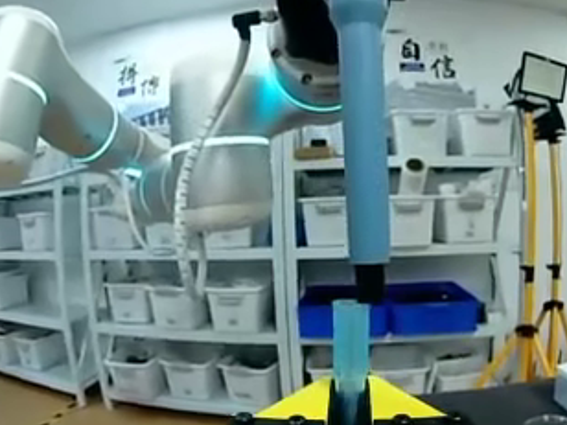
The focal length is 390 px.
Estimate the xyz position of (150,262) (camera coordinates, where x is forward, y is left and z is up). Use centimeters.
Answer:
(247.0, 89.6, -31.3)

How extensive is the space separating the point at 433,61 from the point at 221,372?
2283mm

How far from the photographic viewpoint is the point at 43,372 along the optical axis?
7.224ft

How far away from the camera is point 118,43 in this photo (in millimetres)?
2686

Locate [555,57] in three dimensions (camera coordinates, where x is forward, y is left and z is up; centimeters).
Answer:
(206.4, -182.2, 113.5)

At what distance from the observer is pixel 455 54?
86.59 inches

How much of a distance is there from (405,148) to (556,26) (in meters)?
1.727

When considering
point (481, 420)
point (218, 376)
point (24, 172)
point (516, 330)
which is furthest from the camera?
point (218, 376)

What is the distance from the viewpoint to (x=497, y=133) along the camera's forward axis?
164.5 centimetres

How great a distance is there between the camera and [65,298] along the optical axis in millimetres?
2054

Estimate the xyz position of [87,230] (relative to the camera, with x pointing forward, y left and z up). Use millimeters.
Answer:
(2053, 1147, -87)

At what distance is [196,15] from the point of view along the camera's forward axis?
2558mm

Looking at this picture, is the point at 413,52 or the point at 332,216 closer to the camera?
the point at 332,216

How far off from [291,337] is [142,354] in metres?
1.128

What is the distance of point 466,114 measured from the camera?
1676 mm

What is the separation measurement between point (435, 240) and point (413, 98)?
95.5cm

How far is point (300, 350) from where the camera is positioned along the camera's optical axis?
1848mm

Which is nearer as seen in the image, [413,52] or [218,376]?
[218,376]

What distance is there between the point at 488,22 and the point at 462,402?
8.315 feet

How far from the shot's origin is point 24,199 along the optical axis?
2677 millimetres

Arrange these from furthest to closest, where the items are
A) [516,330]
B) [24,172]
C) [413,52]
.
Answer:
1. [413,52]
2. [516,330]
3. [24,172]

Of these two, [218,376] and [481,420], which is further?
[218,376]

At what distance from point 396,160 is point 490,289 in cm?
110.5
